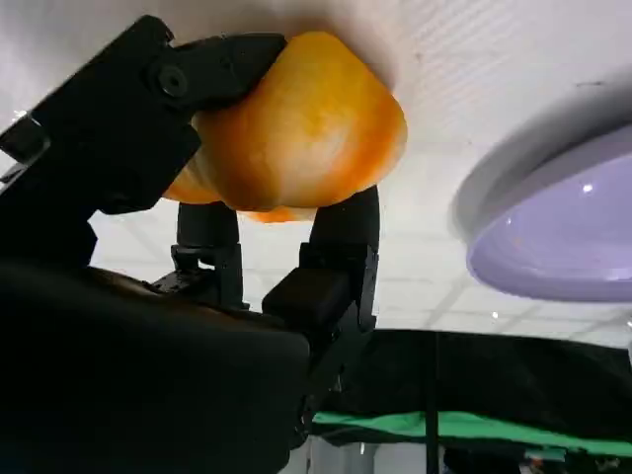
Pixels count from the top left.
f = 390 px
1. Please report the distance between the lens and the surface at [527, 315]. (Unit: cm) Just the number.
39.6
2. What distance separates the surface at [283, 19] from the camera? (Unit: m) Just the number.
0.126
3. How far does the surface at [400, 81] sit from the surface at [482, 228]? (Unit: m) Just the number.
0.082
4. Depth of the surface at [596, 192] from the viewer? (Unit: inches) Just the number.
7.6
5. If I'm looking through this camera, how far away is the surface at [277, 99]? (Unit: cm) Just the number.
9.3
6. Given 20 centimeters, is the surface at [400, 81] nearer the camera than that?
Yes.
